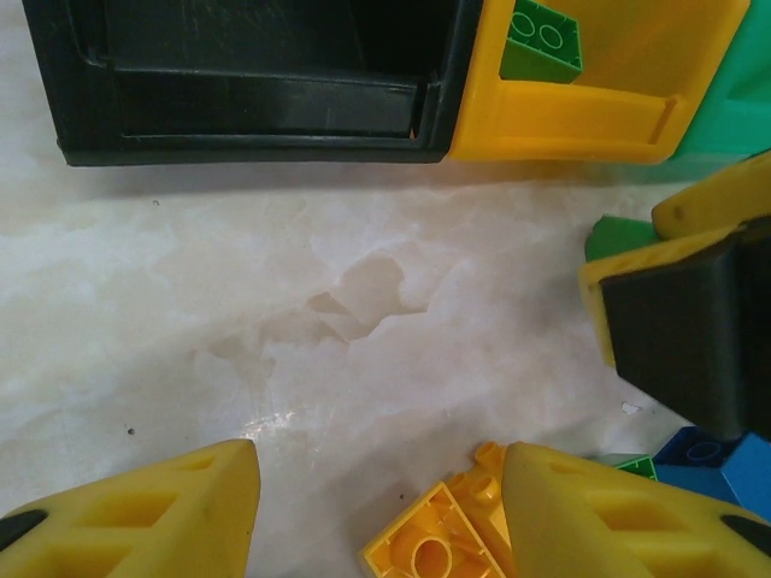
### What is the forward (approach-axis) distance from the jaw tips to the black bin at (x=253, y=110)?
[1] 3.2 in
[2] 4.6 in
[1] 3.2 in

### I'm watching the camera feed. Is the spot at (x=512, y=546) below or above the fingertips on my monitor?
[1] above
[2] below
[2] below

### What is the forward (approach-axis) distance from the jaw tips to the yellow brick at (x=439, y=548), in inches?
0.9 in

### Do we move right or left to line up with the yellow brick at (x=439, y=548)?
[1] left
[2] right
[2] right

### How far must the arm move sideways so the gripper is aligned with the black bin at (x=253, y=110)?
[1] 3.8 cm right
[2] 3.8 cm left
[2] 3.8 cm left

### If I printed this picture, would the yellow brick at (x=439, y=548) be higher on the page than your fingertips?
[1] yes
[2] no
[2] no

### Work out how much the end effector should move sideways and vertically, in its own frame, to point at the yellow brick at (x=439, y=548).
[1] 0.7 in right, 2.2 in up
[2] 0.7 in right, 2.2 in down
[2] 0.7 in right, 2.2 in down

